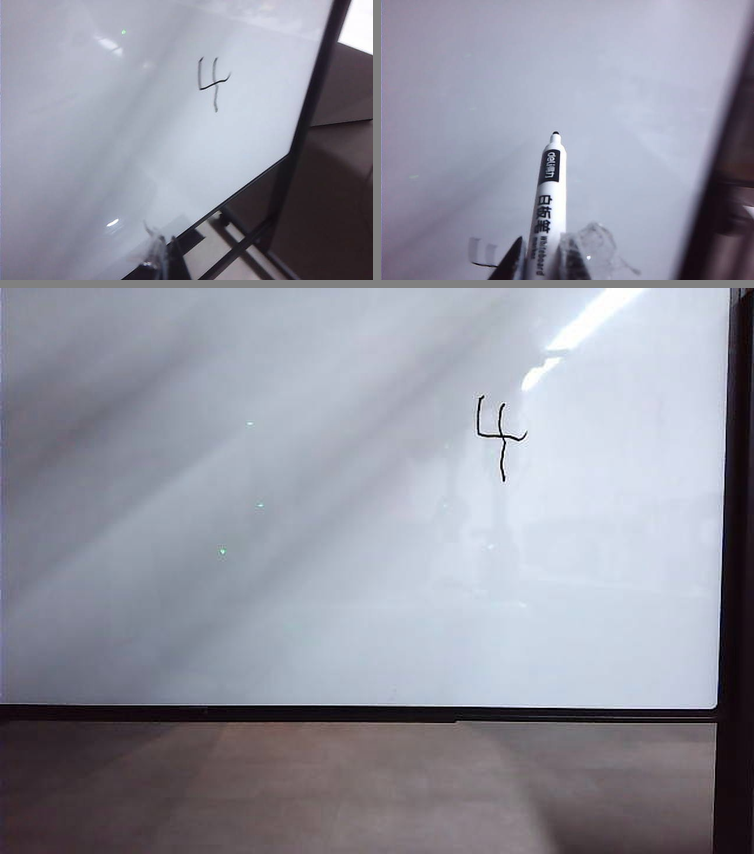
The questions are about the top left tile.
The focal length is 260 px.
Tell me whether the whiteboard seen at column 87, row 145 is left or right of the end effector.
left
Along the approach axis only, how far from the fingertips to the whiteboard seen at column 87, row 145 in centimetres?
about 18.2 centimetres
